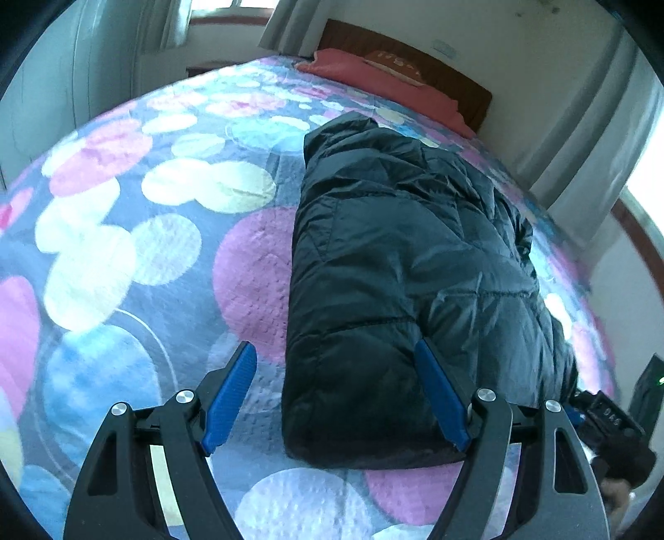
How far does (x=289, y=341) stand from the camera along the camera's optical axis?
0.13 meters

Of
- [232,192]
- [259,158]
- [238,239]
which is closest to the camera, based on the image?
[238,239]

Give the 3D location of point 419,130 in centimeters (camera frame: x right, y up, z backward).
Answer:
(27.9, 49.5, -71.3)

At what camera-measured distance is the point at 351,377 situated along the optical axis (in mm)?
106

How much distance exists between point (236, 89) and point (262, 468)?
748 mm

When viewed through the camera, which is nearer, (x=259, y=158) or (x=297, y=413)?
(x=297, y=413)

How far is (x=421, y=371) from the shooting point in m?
0.10

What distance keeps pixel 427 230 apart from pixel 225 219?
17.7 centimetres

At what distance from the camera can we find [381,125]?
1.928ft

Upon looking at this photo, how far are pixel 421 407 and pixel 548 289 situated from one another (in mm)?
492

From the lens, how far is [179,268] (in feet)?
0.57

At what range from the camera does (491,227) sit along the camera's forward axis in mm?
182

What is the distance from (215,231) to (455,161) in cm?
24.0

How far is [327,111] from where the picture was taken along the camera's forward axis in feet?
1.75

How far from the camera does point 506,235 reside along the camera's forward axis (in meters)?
0.19

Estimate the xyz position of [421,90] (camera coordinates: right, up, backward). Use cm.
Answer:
(46.0, 101.4, -103.5)

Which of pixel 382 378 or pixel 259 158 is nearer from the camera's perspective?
pixel 382 378

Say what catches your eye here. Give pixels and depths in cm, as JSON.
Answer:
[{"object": "red pillow", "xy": [386, 79], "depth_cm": 98.3}, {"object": "black puffer jacket", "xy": [398, 274], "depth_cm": 13.2}]
